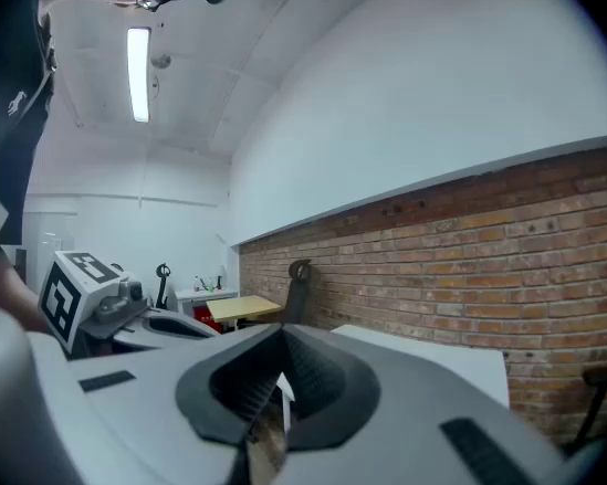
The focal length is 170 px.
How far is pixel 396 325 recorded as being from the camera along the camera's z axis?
0.706 metres

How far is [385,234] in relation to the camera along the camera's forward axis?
0.797m

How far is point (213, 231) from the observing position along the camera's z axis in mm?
2294

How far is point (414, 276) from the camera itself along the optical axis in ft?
2.217

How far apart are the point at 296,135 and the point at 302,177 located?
1.279ft

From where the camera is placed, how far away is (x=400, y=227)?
740 mm

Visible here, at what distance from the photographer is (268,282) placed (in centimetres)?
166.8

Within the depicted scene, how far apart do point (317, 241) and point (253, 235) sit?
79.9cm

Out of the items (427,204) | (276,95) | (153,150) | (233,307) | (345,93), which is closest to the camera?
(427,204)

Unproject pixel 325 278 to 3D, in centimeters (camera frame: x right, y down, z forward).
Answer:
(14.7, 24.0, 108.6)

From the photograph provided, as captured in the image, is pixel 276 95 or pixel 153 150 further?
pixel 153 150

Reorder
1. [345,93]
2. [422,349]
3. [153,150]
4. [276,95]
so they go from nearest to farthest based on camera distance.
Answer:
[422,349] < [345,93] < [276,95] < [153,150]

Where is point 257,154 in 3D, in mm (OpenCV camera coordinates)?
(-516, -1010, 1733)

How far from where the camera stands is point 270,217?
4.673ft

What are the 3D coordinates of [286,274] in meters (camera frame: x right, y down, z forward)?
(-0.142, 0.277, 1.419)

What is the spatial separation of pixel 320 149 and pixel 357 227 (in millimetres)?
537

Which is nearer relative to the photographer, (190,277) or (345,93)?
(345,93)

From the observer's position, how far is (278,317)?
1.436 metres

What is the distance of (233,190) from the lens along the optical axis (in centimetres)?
232.3

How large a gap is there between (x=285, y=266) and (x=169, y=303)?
65.92 inches

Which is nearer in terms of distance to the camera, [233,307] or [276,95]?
[233,307]

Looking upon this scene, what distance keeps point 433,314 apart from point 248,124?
107.60 inches

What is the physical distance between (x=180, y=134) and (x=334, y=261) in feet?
9.034
